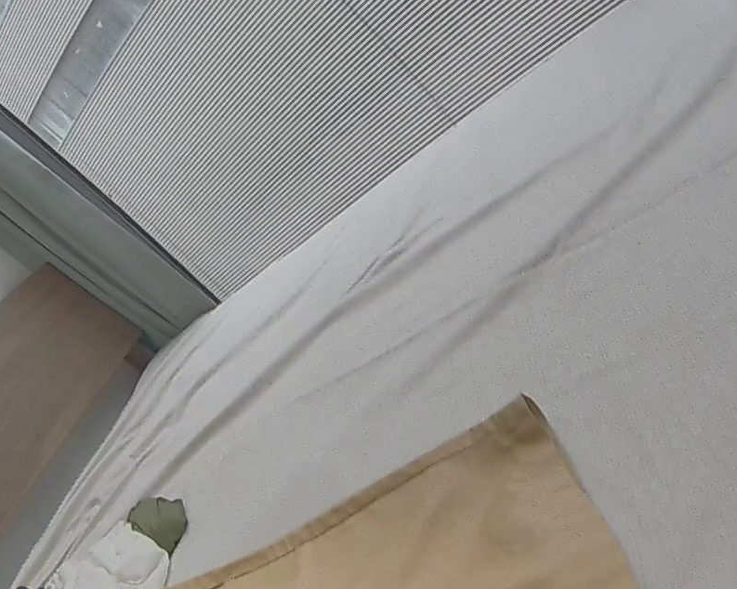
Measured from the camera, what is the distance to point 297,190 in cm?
125.8

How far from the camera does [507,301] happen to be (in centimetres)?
43.8

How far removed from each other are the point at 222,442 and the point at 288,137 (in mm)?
839

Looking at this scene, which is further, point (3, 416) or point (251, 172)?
point (251, 172)

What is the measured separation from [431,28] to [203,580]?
1.12m

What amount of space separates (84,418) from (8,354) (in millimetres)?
274

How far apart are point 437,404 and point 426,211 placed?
40.5cm

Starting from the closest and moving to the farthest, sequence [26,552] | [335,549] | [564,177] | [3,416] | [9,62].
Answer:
[335,549] → [564,177] → [26,552] → [3,416] → [9,62]

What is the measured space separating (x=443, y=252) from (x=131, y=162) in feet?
3.39

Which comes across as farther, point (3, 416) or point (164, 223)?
point (164, 223)

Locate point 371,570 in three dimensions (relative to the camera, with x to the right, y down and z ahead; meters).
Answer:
(0.011, 0.171, 0.281)

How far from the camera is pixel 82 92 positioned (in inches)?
45.67

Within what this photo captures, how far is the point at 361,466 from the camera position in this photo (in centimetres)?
38.9

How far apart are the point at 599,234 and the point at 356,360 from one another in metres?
0.27

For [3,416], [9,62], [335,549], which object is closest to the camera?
[335,549]

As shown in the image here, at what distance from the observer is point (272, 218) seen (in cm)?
129.9

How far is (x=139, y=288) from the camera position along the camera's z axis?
4.293ft

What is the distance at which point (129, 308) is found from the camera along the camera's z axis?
1.34 metres

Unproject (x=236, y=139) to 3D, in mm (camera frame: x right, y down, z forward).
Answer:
(-313, -402, 1211)

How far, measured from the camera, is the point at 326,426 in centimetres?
47.0

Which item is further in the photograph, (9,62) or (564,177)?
(9,62)

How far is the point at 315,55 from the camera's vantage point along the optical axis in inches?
43.43

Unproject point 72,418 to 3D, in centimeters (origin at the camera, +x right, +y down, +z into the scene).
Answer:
(-75.6, 30.6, 106.3)
